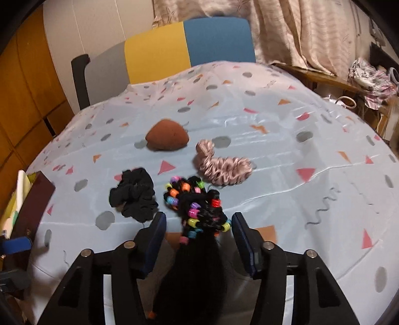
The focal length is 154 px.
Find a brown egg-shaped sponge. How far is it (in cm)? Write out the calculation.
Position in the image: (167, 139)
Edges: (167, 118), (167, 151)
Size in the image = 151 − 118 = 33 px
Real size ≈ 4.9 cm
Depth = focal length × real size ÷ size in the image = 154 × 4.9 ÷ 33 = 22.9 cm
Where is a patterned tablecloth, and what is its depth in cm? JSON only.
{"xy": [286, 155], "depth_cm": 18.4}
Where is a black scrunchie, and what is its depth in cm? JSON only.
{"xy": [134, 193], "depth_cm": 14.0}
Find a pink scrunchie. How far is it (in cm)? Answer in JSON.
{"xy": [221, 167], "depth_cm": 17.0}
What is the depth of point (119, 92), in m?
0.78
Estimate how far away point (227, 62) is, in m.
0.47
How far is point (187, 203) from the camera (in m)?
0.12
